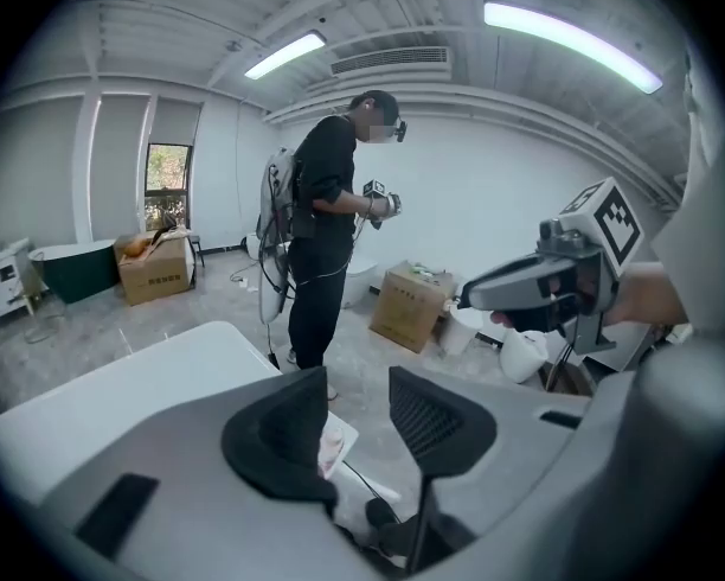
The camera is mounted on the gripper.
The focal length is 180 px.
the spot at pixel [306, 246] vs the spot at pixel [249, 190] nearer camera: the spot at pixel [306, 246]
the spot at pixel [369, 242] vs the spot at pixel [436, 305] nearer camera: the spot at pixel [436, 305]
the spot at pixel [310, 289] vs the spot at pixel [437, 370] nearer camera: the spot at pixel [310, 289]
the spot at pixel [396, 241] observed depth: 2.3 m
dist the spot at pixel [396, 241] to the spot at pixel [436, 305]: 1.2 m
